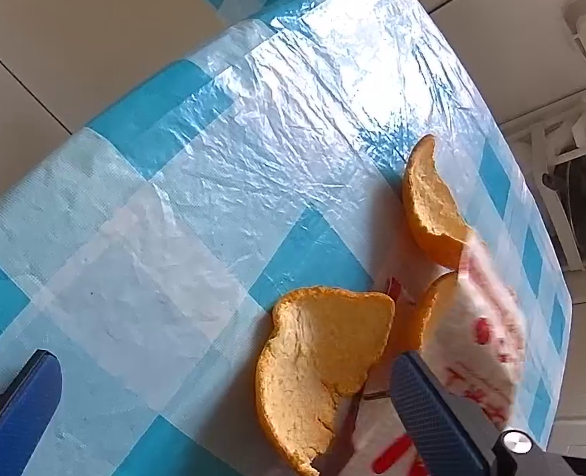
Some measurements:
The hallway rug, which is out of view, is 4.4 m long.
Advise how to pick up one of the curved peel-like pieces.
Grip it gently by the edge.
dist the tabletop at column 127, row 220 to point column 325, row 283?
3.6 inches.
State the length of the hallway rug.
The hallway rug is 4.4 m long.
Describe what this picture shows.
Curved orange pieces that look like peel lie beside a crumpled white and red wrapper on a blue and white checked covering, with dark gripper parts at the lower edges.
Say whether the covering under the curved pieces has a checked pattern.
Yes, it has a checked pattern.
